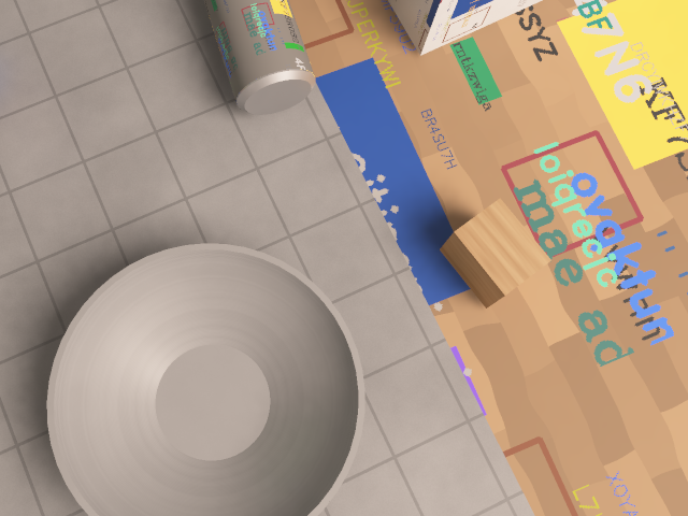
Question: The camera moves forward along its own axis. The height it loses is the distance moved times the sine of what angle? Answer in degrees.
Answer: 75°.

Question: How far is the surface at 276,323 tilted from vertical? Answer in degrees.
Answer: 53°.

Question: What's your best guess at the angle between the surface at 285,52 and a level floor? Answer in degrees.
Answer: 22°.

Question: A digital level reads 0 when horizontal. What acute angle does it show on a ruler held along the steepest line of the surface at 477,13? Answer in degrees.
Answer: 90°.

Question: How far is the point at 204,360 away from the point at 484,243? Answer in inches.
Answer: 7.3 inches.

